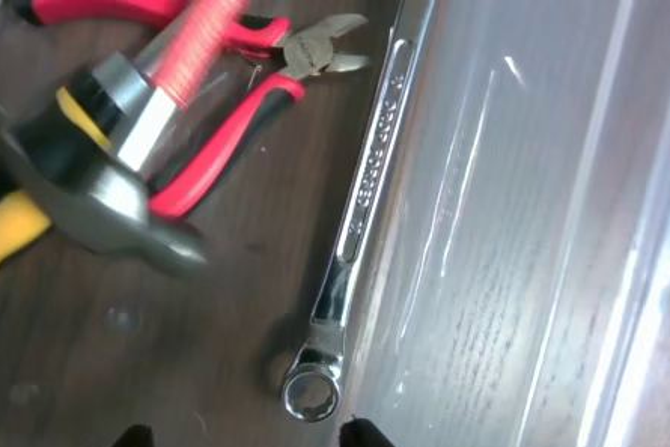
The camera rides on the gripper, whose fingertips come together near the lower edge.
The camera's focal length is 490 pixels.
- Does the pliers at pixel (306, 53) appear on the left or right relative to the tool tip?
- Right
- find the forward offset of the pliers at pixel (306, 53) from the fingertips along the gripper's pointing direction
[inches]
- ~3.7 inches
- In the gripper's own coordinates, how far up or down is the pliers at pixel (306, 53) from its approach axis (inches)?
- 2.6 inches up
